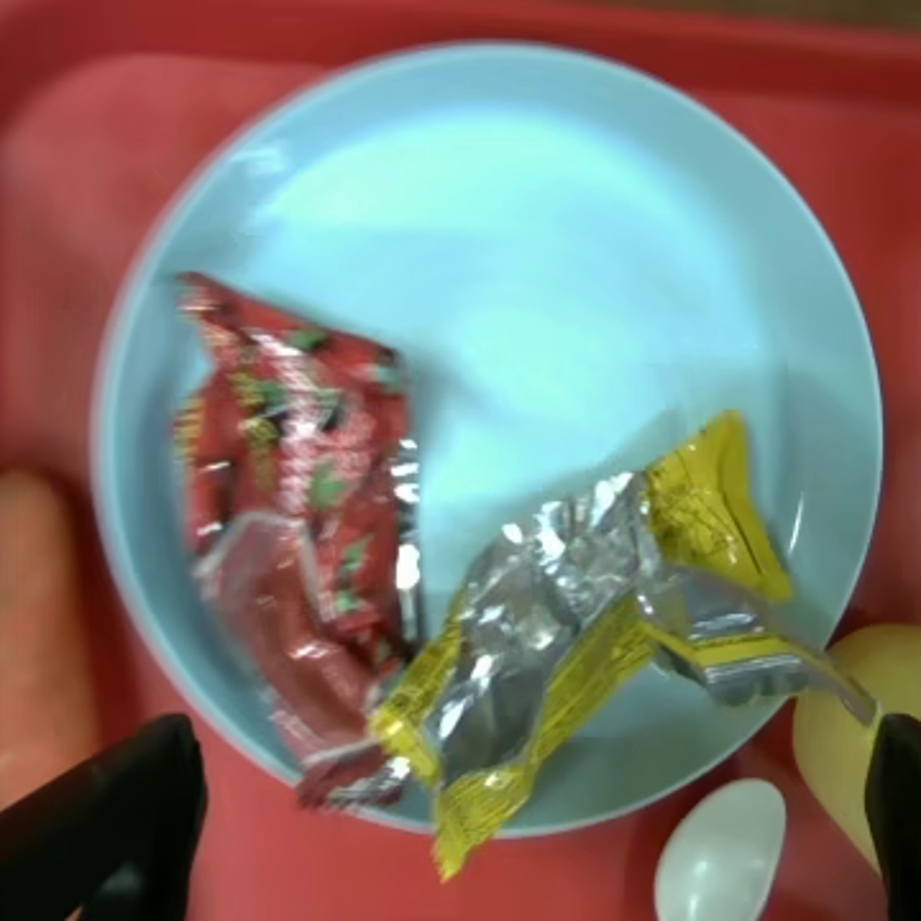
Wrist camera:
[request] Looking at the image, how far left or right of the fingertips is the red wrapper at <290, 431>? No need to be exact.
[reply] 2 inches left
[request] How close are the fingertips to the pale blue plate at <495, 203>, distance-wise? No need to be exact.
[reply] about 6 inches
[request] Could you estimate how far the red wrapper at <290, 431> is from the camera? No need to be exact.
[reply] about 7 inches
